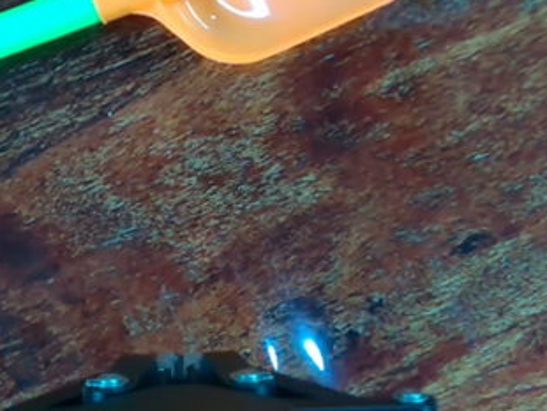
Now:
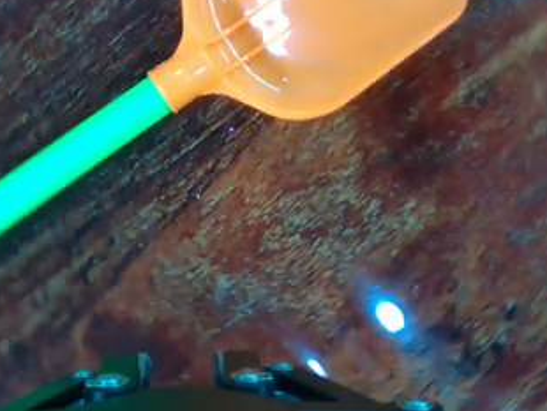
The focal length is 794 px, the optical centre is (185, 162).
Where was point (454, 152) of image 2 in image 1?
[364, 138]
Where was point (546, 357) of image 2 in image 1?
[397, 358]
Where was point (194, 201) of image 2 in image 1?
[105, 118]
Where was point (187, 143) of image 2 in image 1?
[113, 61]
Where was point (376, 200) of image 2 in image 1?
[279, 164]
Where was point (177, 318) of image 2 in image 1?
[58, 225]
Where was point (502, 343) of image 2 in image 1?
[358, 332]
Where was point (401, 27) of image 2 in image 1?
out of view
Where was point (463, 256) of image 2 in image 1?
[345, 240]
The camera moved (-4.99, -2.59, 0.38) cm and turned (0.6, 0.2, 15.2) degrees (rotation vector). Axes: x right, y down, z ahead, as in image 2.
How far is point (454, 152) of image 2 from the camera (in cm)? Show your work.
In image 1: (364, 138)
Lens distortion: small
Without the rotation = (364, 138) rotated by (-0.6, -0.2, -15.2) degrees = (350, 101)
Disparity in x = 350 - 454 = -104 px
Pixels from centre = 350 - 185 = 165 px
Depth = (focal length · move right - pixels from centre · move ahead) / disparity = (794 · (-4.99) - 165 · 0.38) / (-104) = (-3962.06 - 62.7) / (-104) = -4024.76 / (-104) = 38.7 cm
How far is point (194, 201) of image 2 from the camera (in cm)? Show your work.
In image 1: (105, 118)
Lens distortion: small
Without the rotation = (105, 118) rotated by (-0.6, -0.2, -15.2) degrees = (95, 149)
Disparity in x = 95 - 194 = -99 px
Pixels from centre = 95 - 185 = -90 px
Depth = (focal length · move right - pixels from centre · move ahead) / disparity = (794 · (-4.99) - (-90) · 0.38) / (-99) = (-3962.06 - (-34.2)) / (-99) = -3927.86 / (-99) = 39.7 cm
